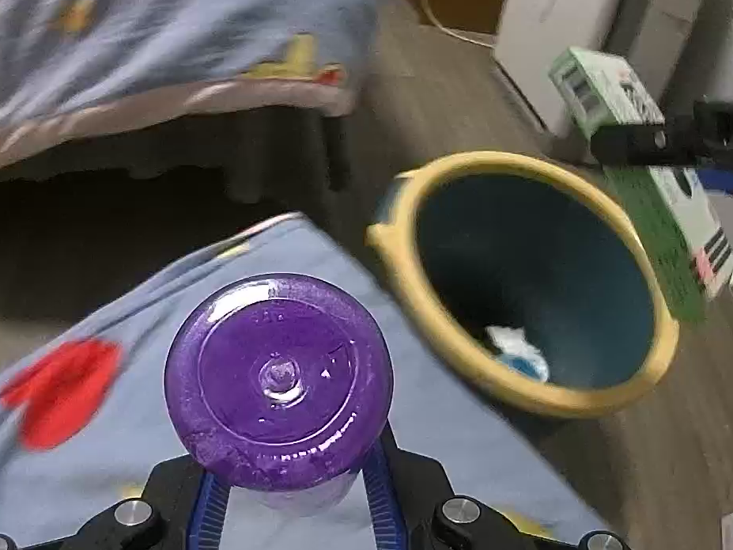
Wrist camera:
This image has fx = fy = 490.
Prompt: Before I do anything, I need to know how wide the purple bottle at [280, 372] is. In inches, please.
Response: 1.6 in.

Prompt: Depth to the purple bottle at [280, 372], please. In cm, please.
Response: 8.5 cm.

